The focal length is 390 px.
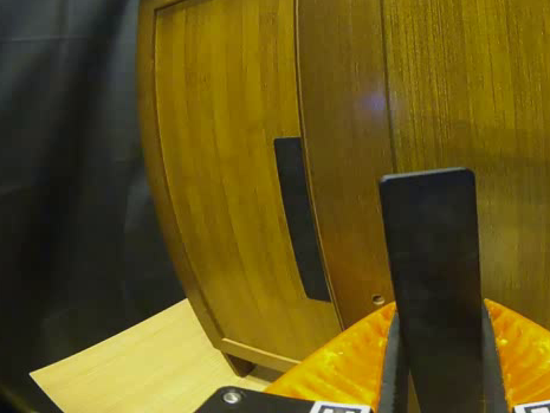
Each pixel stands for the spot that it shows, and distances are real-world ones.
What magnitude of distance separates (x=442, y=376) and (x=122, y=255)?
1.110 metres

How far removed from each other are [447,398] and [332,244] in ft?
0.305

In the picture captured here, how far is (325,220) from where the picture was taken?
0.557 ft

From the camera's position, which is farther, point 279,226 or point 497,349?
point 279,226

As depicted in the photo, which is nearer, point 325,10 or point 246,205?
point 325,10

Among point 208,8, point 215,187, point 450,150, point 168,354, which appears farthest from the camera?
point 168,354

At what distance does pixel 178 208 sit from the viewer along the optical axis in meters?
0.433

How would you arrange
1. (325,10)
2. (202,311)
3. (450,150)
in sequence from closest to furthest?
(325,10) → (450,150) → (202,311)

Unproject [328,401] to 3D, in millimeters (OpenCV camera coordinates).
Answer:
(8, 60, 91)

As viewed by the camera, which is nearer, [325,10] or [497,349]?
[497,349]

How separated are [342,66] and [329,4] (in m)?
0.032

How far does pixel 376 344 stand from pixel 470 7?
170mm

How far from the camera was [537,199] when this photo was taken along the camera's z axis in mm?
165

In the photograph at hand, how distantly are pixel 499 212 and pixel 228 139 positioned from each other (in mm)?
256

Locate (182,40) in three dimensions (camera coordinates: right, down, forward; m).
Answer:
(-0.108, -0.177, 0.350)

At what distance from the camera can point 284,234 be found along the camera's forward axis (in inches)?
14.13

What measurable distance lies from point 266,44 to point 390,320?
0.875ft

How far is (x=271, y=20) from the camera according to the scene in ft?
0.951

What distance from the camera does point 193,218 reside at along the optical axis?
0.426 metres

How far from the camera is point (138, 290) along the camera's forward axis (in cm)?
114.3

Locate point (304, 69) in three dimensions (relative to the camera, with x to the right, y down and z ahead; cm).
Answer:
(1.0, -6.4, 15.0)

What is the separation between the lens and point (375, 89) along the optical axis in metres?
0.149

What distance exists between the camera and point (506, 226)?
0.562ft
